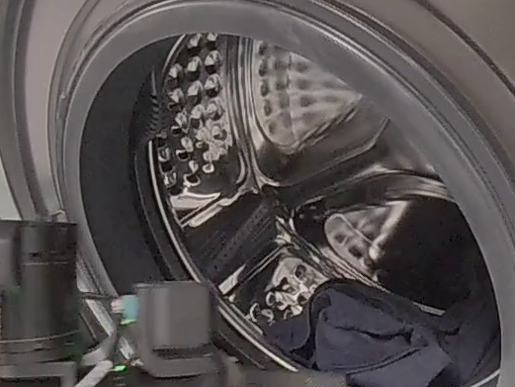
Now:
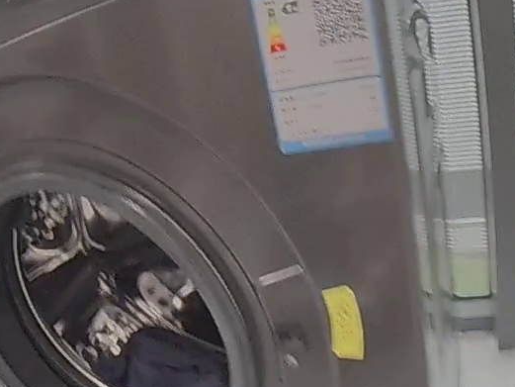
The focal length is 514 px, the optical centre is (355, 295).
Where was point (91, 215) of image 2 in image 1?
[260, 142]
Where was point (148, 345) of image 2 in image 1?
[340, 304]
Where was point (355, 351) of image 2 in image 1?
out of view
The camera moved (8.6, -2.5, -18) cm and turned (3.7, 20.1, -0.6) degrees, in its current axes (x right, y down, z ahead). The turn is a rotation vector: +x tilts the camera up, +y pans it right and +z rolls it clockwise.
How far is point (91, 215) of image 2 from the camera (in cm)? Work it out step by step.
Same point in image 1: (260, 142)
Lens distortion: too large to triangulate
Depth ≈ 72.7 cm
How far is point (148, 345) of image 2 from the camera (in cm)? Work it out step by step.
Same point in image 1: (340, 304)
Lens distortion: too large to triangulate
Depth ≈ 64.1 cm
